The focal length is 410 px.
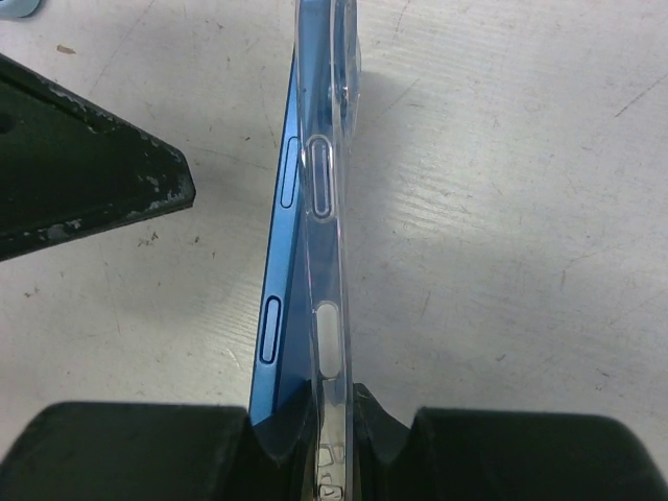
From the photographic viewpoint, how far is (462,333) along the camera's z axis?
6.43 inches

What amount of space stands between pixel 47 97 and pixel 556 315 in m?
0.169

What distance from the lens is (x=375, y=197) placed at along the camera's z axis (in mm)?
172

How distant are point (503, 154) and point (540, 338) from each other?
7.2 cm

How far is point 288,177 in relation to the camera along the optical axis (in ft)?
0.329

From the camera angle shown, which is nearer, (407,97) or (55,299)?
(407,97)

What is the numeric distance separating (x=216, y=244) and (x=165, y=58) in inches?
3.76

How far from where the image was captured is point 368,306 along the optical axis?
6.79 inches

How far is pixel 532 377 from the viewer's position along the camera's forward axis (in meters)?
0.157

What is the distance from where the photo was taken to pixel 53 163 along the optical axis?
0.079 m

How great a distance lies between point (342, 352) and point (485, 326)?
82 mm

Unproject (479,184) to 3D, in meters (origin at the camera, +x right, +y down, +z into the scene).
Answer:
(0.058, -0.026, 0.162)

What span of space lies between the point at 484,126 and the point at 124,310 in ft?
0.609

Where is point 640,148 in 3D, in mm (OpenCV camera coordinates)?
(112, -37, 148)

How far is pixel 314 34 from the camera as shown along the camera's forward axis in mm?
103

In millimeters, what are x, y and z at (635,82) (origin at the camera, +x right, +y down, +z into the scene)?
(111, -61, 149)

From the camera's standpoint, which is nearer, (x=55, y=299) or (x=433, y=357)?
(x=433, y=357)

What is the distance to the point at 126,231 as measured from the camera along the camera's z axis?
0.203 metres

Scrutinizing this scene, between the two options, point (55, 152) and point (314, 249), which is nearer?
point (55, 152)

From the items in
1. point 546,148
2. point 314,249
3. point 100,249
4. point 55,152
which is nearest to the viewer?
point 55,152

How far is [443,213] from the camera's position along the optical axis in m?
0.165

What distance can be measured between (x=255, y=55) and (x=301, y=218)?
0.121 meters

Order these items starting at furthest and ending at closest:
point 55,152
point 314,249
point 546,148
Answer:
1. point 546,148
2. point 314,249
3. point 55,152
